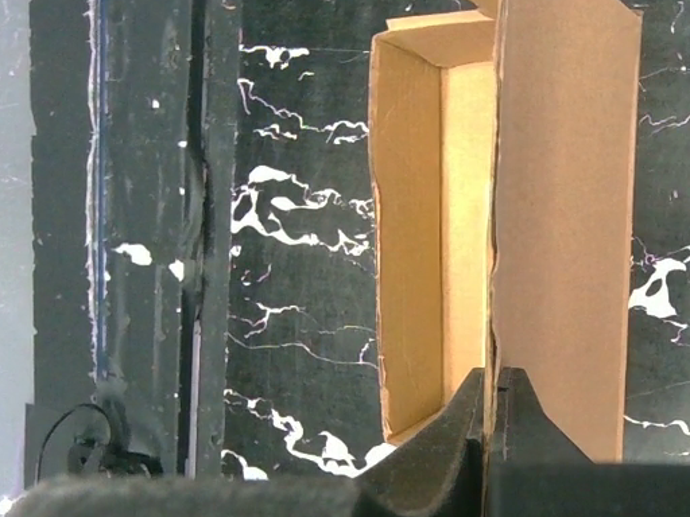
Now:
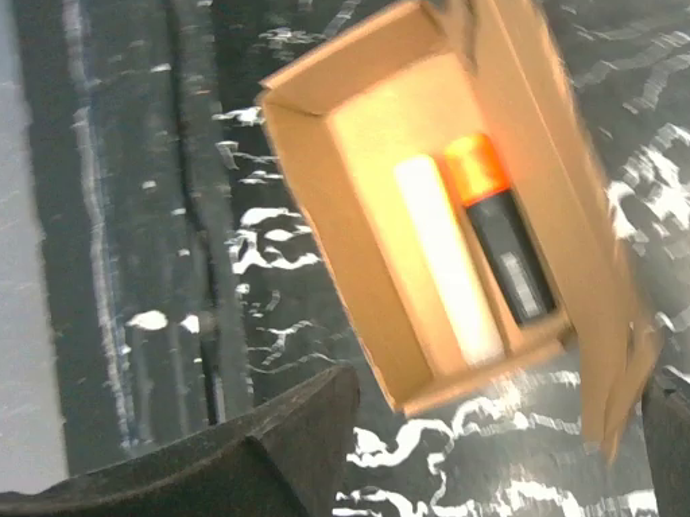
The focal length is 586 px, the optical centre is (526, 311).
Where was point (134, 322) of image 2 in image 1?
[119, 250]
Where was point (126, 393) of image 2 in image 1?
[100, 322]
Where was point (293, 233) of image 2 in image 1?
[298, 206]
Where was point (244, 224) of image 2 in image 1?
[248, 179]
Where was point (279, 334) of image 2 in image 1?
[264, 310]
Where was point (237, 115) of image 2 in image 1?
[261, 51]
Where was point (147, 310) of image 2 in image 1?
[134, 242]
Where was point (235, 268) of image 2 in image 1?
[231, 225]
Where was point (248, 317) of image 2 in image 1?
[235, 282]
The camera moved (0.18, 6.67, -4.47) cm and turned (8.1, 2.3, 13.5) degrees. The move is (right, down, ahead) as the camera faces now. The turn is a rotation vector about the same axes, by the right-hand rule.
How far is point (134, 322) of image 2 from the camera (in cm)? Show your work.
Match in image 1: (119, 250)
Lens distortion: small
With the camera's turn undone = (119, 250) rotated by (-8.1, -2.3, -13.5) degrees = (87, 435)
Parallax in y = 435 - 322 = 113 px
Pixels from centre = 435 - 311 = 124 px
Depth = (focal length * move down - pixels from centre * move ahead) / parallax = (586 * 6.67 - 124 * (-4.47)) / 113 = (3908.62 - (-554.28)) / 113 = 4462.9 / 113 = 39.5 cm
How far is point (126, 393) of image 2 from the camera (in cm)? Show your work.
Match in image 1: (100, 322)
Lens distortion: small
With the camera's turn undone = (100, 322) rotated by (-8.1, -2.3, -13.5) degrees = (77, 515)
Parallax in y = 515 - 393 = 122 px
Pixels from centre = 515 - 311 = 204 px
Depth = (focal length * move down - pixels from centre * move ahead) / parallax = (586 * 6.67 - 204 * (-4.47)) / 122 = (3908.62 - (-911.88)) / 122 = 4820.5 / 122 = 39.5 cm
